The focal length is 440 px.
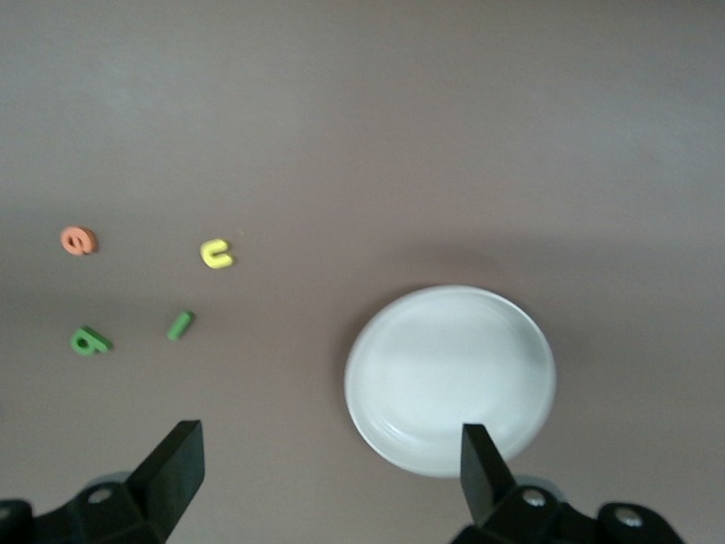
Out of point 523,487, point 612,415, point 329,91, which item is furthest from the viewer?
point 612,415

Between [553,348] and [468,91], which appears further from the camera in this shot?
[553,348]

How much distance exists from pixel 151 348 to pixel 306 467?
0.663ft

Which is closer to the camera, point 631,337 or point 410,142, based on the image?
point 410,142

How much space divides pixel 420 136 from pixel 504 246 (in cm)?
12.7

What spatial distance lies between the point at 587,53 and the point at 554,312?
23.0 cm

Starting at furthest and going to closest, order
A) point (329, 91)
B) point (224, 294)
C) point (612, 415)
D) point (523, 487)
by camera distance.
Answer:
point (612, 415), point (224, 294), point (329, 91), point (523, 487)

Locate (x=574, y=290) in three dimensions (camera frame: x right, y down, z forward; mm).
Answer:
(200, 16, 417)

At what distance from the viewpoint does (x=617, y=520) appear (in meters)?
0.095

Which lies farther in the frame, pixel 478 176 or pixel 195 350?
pixel 195 350

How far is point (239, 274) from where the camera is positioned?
41.3 centimetres

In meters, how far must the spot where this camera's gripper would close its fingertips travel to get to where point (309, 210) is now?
0.265

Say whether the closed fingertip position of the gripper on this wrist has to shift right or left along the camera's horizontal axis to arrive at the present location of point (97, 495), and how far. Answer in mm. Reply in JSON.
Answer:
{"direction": "left", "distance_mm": 54}

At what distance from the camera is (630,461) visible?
1.516 feet

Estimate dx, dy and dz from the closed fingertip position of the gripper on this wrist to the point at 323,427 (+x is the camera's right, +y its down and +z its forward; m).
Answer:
(-0.033, 0.100, 0.290)

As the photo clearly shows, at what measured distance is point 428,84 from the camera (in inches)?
14.67

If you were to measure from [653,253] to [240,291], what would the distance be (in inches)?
15.39

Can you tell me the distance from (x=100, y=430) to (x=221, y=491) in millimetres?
142

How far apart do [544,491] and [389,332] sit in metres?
0.314

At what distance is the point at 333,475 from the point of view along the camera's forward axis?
0.467 meters

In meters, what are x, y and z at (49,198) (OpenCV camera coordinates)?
(-0.288, -0.068, 0.395)

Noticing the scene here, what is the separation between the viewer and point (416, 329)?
0.421 meters

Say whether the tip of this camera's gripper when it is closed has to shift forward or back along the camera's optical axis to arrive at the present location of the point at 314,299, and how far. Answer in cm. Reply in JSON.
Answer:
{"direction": "forward", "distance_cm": 25.6}

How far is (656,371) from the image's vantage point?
0.437 metres

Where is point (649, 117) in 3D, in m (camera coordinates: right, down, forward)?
(0.248, -0.137, 0.379)

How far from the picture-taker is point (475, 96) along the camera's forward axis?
0.375 meters

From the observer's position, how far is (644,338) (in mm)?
429
